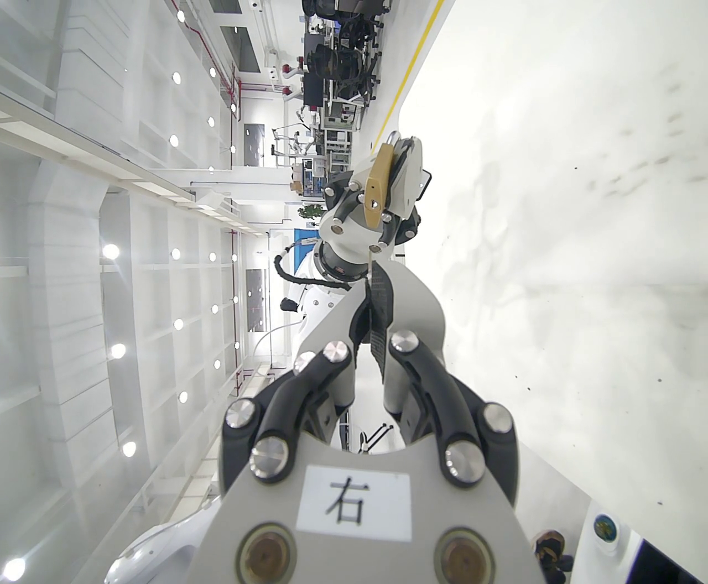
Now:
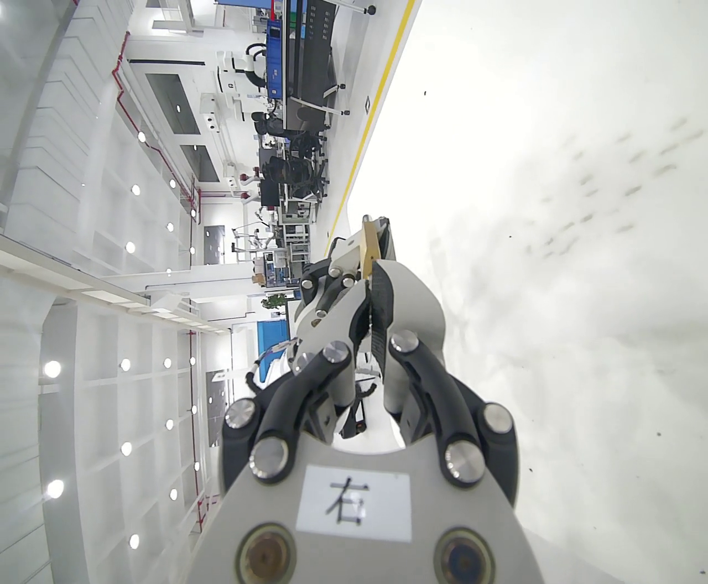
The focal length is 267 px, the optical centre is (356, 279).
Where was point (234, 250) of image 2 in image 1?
[274, 153]
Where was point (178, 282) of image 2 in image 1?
[220, 181]
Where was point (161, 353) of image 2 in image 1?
[207, 247]
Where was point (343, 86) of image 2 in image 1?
out of view
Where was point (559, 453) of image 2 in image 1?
[558, 379]
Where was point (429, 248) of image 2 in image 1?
[485, 170]
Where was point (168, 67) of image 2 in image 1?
out of view
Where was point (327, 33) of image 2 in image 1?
out of view
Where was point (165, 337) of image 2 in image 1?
[209, 233]
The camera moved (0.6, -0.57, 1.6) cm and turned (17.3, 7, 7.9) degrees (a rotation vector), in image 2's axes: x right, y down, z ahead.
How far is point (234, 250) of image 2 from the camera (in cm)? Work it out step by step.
Match in image 1: (274, 153)
Lens distortion: small
Without the rotation = (274, 153) rotated by (-17.3, -7, -7.9) degrees = (234, 252)
Shift in y = 252 − 250 = 2 px, too small to triangulate
Depth ≈ 575.9 cm
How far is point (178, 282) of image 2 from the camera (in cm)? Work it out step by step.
Match in image 1: (220, 181)
Lens distortion: small
Without the rotation = (220, 181) rotated by (-17.3, -7, -7.9) degrees = (178, 283)
Shift in y = 283 − 282 = 1 px, too small to triangulate
Depth ≈ 444.6 cm
